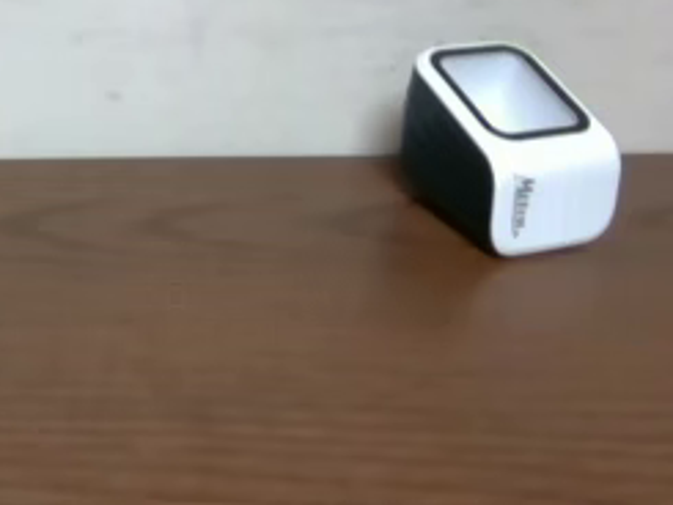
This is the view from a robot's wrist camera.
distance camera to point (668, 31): 687 millimeters.
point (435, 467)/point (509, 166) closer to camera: Point (435, 467).
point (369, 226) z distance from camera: 559 millimeters.
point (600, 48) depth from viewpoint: 678 millimeters.
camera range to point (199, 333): 438 millimeters.
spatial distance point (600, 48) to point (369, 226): 234 millimeters.
